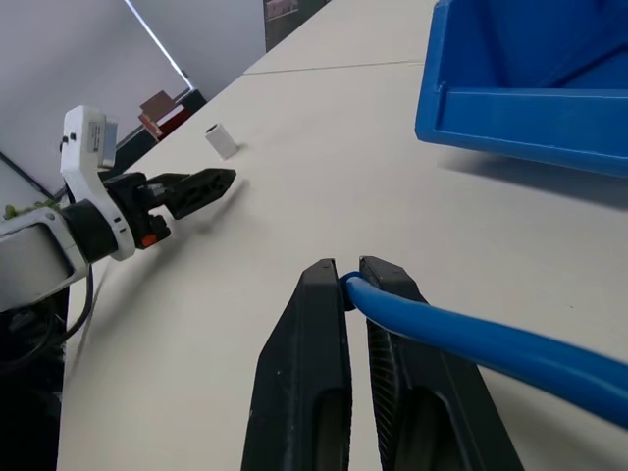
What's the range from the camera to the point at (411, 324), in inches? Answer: About 2.4 inches from the camera.
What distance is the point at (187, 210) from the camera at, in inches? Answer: It's roughly 13.0 inches from the lens.
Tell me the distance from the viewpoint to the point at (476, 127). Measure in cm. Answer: About 17.7 centimeters.
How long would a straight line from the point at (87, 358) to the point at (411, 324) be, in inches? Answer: Roughly 12.1 inches.
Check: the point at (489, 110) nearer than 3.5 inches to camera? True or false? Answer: false
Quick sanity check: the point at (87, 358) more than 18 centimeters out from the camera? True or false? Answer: true
